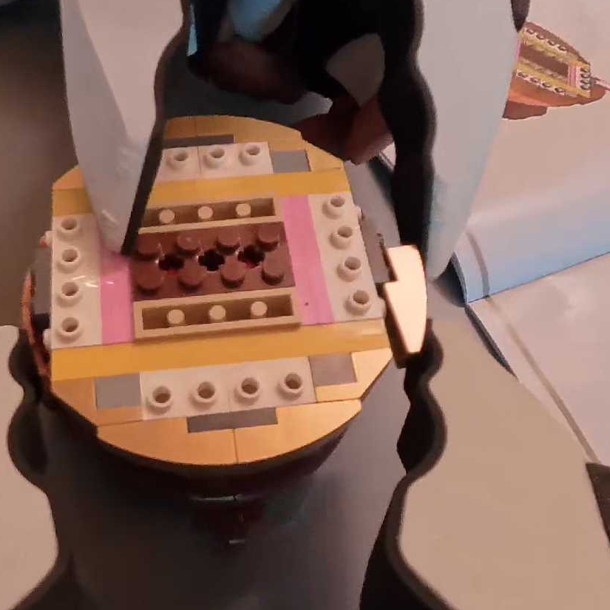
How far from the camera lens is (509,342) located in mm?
195

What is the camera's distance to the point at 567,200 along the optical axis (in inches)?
8.60

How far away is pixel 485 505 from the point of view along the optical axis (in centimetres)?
8.1

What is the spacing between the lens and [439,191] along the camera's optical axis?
128 millimetres

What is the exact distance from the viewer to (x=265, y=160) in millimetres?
137

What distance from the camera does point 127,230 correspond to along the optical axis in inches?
4.52

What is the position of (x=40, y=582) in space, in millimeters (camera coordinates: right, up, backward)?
(-31, -32, -63)

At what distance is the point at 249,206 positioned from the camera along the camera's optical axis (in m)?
0.131

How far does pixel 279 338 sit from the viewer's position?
0.375 ft

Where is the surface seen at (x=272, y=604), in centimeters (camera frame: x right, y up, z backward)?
(-0.9, -7.8, -14.6)

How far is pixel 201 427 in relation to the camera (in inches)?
4.08

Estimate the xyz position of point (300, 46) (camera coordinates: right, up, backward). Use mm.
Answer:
(-3, 75, -186)
